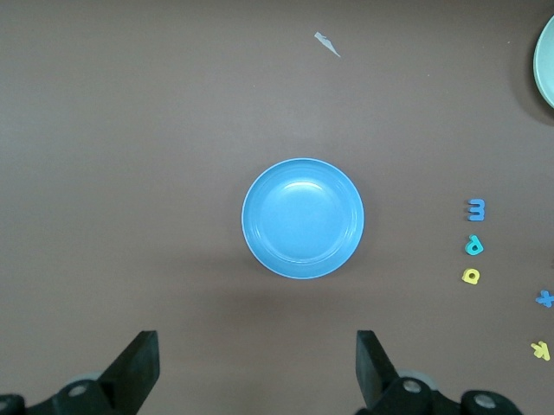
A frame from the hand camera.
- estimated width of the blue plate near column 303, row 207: 196 millimetres
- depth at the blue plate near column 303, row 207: 558 millimetres
